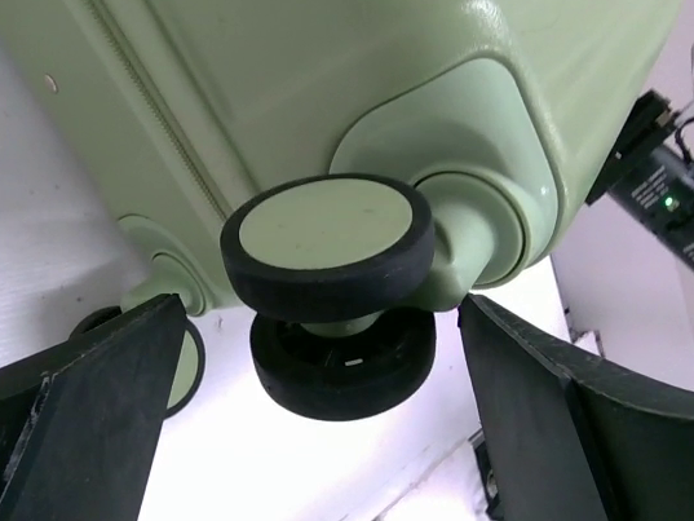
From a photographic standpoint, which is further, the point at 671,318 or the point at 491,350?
the point at 671,318

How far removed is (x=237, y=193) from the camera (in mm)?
215

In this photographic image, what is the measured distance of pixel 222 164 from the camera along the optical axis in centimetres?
21.2

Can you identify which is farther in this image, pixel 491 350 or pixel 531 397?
pixel 491 350

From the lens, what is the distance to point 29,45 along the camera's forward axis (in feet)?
0.800

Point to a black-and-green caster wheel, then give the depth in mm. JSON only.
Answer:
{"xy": [327, 243], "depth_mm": 124}

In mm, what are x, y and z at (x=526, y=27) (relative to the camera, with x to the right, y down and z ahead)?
(56, -73, 157)

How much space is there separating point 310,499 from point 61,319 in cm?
21.0

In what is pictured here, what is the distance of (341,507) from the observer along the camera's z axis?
0.379 metres

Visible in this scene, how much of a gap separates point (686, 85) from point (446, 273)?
0.743 meters

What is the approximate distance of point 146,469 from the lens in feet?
0.400

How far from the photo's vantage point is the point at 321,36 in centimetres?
15.8

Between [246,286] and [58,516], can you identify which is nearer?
[58,516]

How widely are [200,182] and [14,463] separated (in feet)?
0.545

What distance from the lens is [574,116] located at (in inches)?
7.01

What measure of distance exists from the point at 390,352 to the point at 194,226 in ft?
0.476

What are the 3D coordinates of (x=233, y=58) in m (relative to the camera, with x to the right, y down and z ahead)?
(-0.041, -0.073, 0.180)

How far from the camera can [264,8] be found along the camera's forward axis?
0.164 metres
